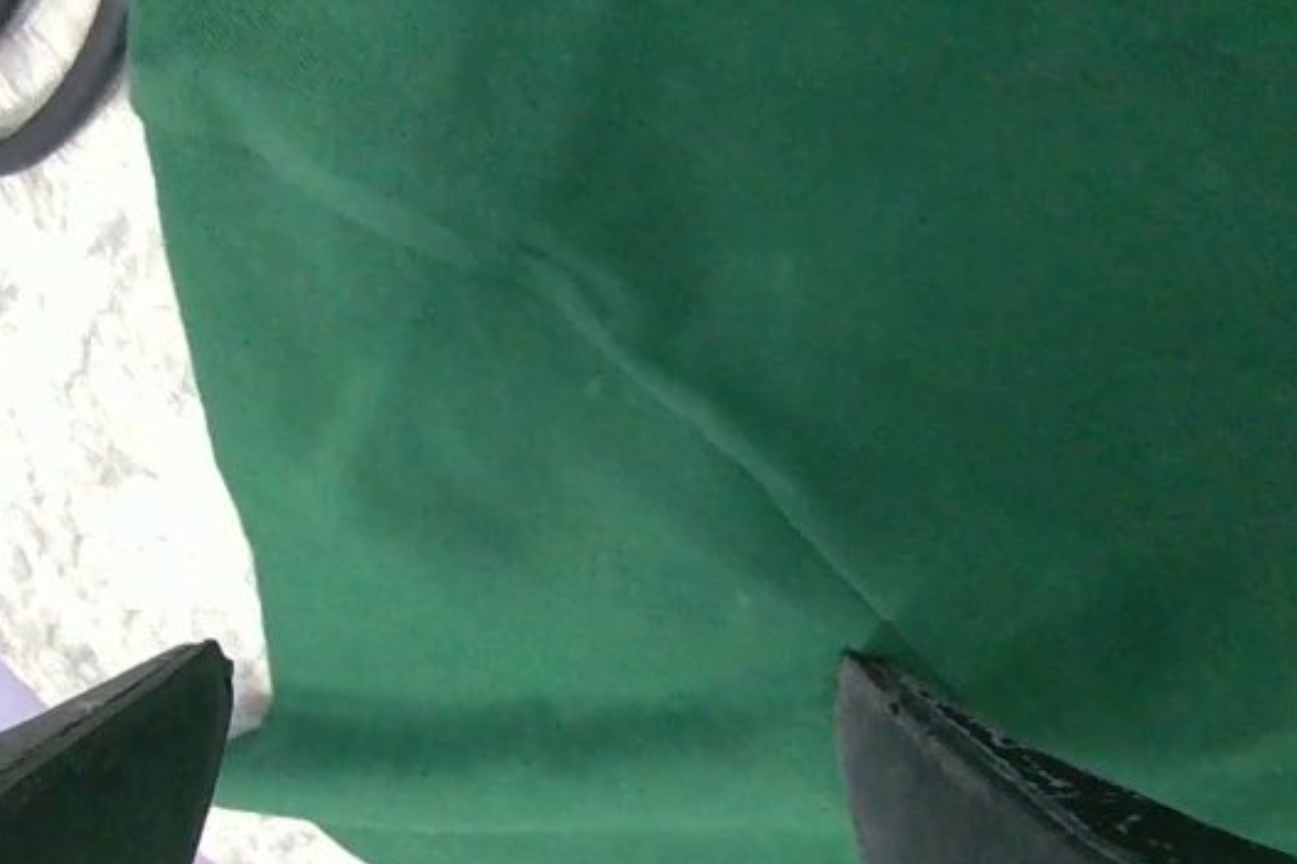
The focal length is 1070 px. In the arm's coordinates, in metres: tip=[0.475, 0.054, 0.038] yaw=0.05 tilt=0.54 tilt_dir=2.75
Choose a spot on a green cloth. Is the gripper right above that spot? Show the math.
Green cloth: at (985, 313)
Spot straight below the gripper: (590, 599)
Gap right in the image: about 0.045 m
Gap up in the image: about 0.059 m
Image right, in the arm's axes = (cos(yaw), sin(yaw)) = (cos(0.05), sin(0.05)) = (0.999, 0.050)
Image up, in the arm's axes = (-sin(yaw), cos(yaw)) = (-0.050, 0.999)
Move = gap right * image right + gap up * image up = 0.045 * (0.999, 0.050) + 0.059 * (-0.050, 0.999) = (0.042, 0.061) m
Goal = tip + move = (0.475, 0.054) + (0.042, 0.061) = (0.517, 0.115) m
Distance to move = sqrt(0.042^2 + 0.061^2) = 0.074 m
Lined up (within 0.02 m)? 0.074 >= 0.02, so no
